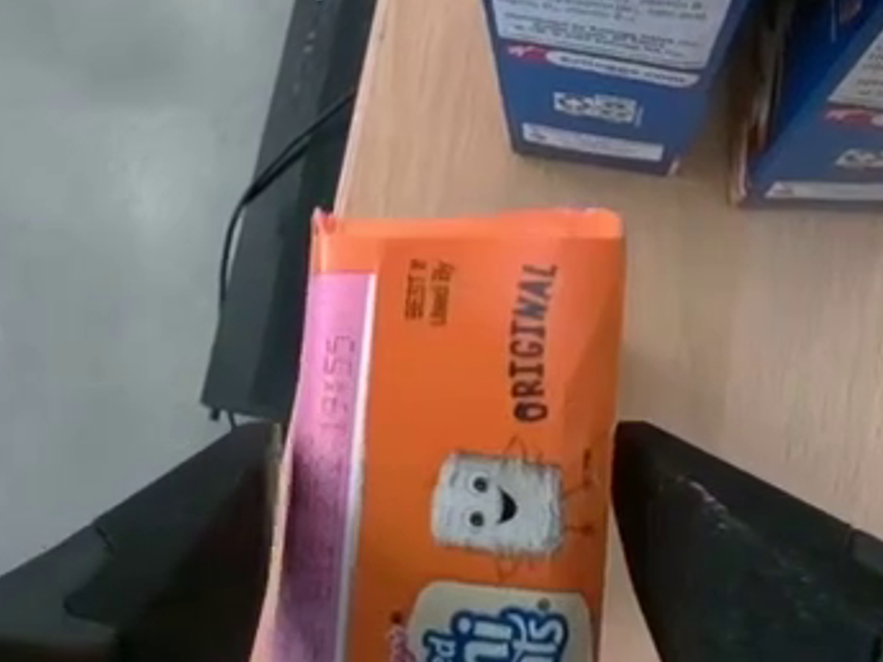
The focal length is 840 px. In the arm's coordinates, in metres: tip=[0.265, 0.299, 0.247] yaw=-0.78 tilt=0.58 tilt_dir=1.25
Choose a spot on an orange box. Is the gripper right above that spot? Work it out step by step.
Orange box: pixel (455, 488)
Spot straight below the gripper: (456, 462)
Error right in the image ≈ 0.005 m
Error up in the image ≈ -0.002 m
Image right, in the arm's axes = (cos(yaw), sin(yaw)) = (cos(-0.78), sin(-0.78)) = (0.711, -0.703)
Image up, in the arm's axes = (-sin(yaw), cos(yaw)) = (0.703, 0.711)
Move = error right × image right + error up × image up = 0.005 × (0.711, -0.703) + (-0.002) × (0.703, 0.711) = (0.002, -0.005) m
New position = tip + move = (0.265, 0.299) + (0.002, -0.005) = (0.267, 0.294) m
Distance to move = √(0.002² + (-0.005)²) = 0.005 m
Lined up (within 0.02 m)? 0.005 < 0.02, so yes
